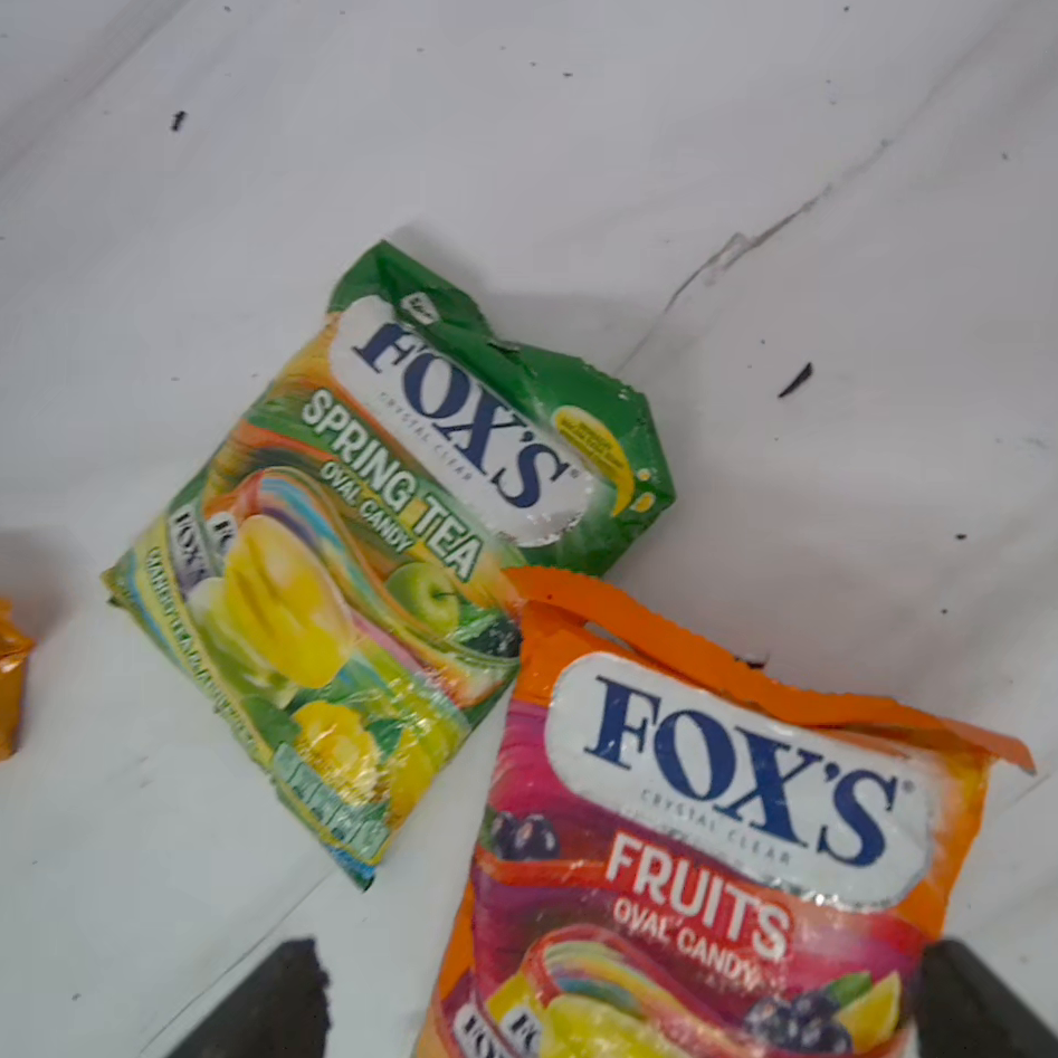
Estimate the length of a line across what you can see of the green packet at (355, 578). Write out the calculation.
Actual size: about 14.4 cm
Edge pixels: (234, 732), (537, 348)
Size in the image = sqrt((537 - 234)^2 + (732 - 348)^2) = 489 px
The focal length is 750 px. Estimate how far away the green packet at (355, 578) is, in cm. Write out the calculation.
Distance = focal length * actual size / size in the image = 750 * 14.4 / 489 = 22.1 cm
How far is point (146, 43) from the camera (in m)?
0.296
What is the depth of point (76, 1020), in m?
0.261
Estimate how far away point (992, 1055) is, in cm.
7.8
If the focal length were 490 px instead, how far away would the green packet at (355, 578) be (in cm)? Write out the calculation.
Distance = focal length * actual size / size in the image = 490 * 14.4 / 489 = 14.4 cm
